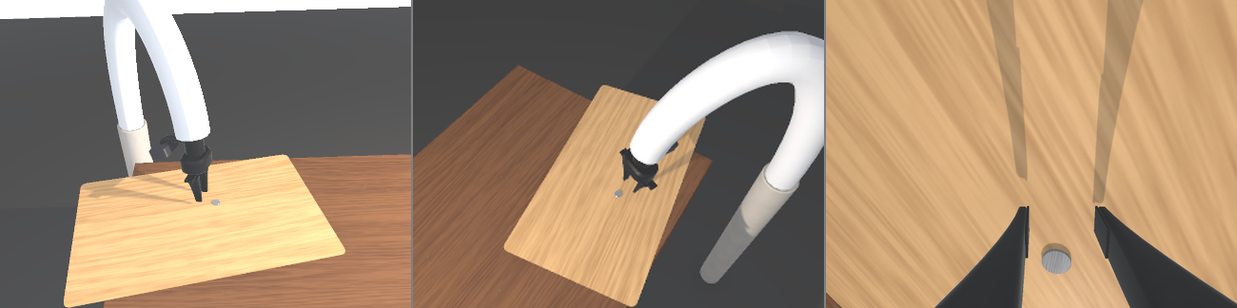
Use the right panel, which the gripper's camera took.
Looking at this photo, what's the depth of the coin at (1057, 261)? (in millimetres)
149 mm
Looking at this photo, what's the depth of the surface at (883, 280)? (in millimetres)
184 mm
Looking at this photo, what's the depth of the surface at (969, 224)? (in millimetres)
152 mm
